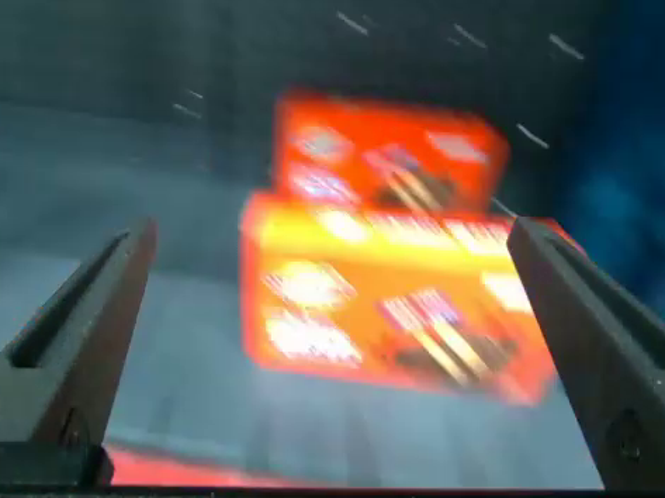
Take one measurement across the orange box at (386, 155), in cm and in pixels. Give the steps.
Actual size ≈ 23.3 cm
Edge pixels: (275, 143), (502, 169)
Size in pixels = √((502 - 275)² + (169 - 143)²) = 228 px
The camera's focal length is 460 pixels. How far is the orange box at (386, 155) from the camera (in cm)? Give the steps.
Depth = focal length × actual size / size in pixels = 460 × 23.3 / 228 = 47.0 cm
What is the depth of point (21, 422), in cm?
6.5
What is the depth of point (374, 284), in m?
0.259
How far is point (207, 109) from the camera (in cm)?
46.0
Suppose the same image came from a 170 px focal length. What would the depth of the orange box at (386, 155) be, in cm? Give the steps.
Depth = focal length × actual size / size in pixels = 170 × 23.3 / 228 = 17.4 cm
